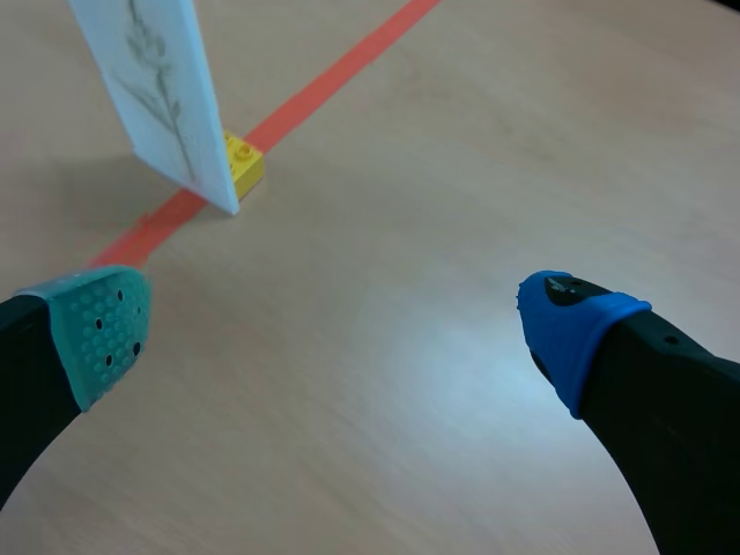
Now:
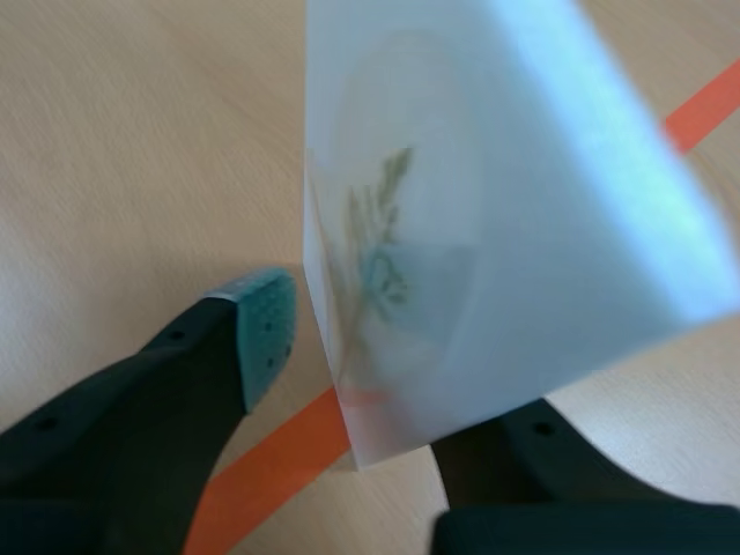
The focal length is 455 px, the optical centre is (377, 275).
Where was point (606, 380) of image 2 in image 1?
[345, 163]
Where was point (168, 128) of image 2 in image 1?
[47, 75]
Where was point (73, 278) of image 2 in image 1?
[3, 165]
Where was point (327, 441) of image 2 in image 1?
[179, 217]
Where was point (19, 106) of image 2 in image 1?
out of view
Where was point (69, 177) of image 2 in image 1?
out of view
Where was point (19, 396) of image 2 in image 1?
out of view
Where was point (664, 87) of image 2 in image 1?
out of view
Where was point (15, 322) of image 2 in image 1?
out of view
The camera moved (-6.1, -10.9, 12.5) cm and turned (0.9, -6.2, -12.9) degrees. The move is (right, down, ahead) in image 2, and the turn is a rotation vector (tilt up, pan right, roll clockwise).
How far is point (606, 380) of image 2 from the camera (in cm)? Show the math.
Same point in image 1: (345, 163)
Lens distortion: small
With the camera's turn undone = (345, 163) rotated by (-0.9, 6.2, 12.9) degrees = (419, 172)
Parallax in y = 172 - 380 = -208 px
Pixels from centre = 172 - 275 = -103 px
Depth = (focal length · move down - pixels from centre · move ahead) / parallax = (455 · (-10.9) - (-103) · 12.5) / (-208) = (-4959.5 - (-1287.5)) / (-208) = -3672 / (-208) = 17.7 cm
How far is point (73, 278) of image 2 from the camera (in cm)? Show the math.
Same point in image 1: (3, 165)
Lens distortion: small
With the camera's turn undone = (3, 165) rotated by (-0.9, 6.2, 12.9) degrees = (110, 111)
Parallax in y = 111 - 278 = -167 px
Pixels from centre = 111 - 275 = -164 px
Depth = (focal length · move down - pixels from centre · move ahead) / parallax = (455 · (-10.9) - (-164) · 12.5) / (-167) = (-4959.5 - (-2050)) / (-167) = -2909.5 / (-167) = 17.4 cm
